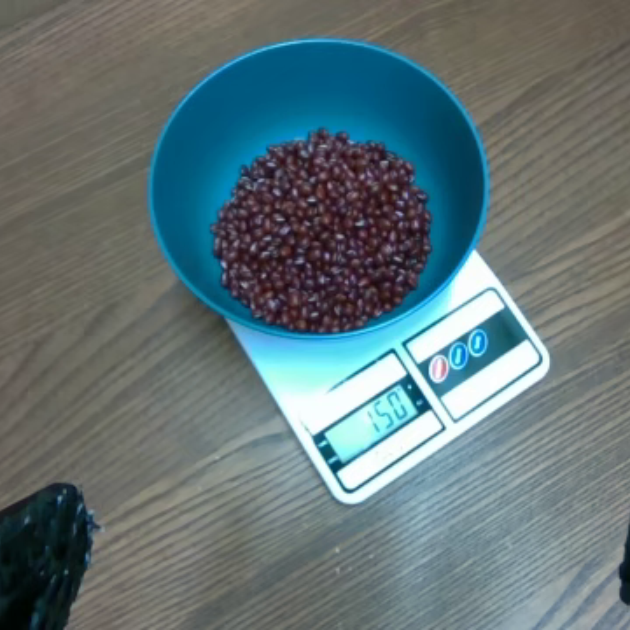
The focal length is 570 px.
- Relative to the blue bowl at 198,158, is steering to the left a move toward or away from it?
[A] toward
[B] away from
- [A] toward
- As a diptych made by cutting this image in two, which panel shows the part of the white scale at 478,350, right or left?
[A] right
[B] left
- [A] right
